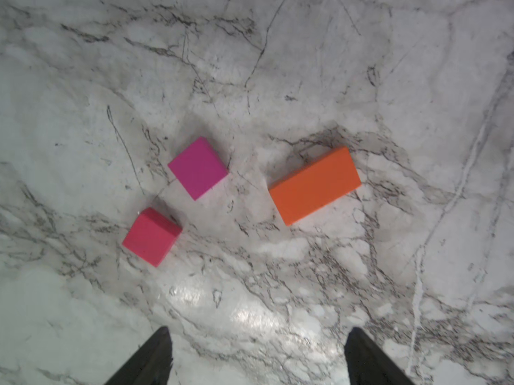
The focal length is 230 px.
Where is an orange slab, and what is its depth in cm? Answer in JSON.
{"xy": [314, 185], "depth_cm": 16.4}
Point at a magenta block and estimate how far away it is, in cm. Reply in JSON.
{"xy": [198, 167], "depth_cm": 15.9}
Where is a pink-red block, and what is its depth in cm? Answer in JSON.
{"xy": [151, 236], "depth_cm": 16.9}
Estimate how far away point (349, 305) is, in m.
0.202
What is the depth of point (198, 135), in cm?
16.8
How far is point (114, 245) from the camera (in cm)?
18.7
